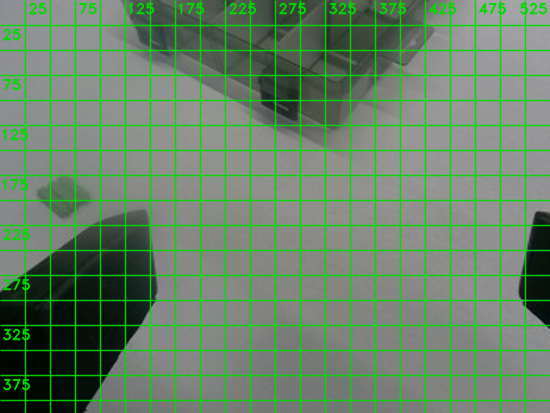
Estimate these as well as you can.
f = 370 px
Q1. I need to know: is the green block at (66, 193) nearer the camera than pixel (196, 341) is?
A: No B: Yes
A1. A

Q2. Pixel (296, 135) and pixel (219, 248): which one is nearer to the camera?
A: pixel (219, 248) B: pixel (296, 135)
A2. A

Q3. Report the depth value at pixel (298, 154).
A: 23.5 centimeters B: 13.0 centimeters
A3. A

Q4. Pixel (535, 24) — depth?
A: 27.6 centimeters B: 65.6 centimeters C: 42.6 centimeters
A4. A

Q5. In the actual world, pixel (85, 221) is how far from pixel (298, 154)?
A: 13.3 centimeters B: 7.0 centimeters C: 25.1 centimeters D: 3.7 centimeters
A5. A

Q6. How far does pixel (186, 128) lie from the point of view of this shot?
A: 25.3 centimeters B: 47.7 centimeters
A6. A

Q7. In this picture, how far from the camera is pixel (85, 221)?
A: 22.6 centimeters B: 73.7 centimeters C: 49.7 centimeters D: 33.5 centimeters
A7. A

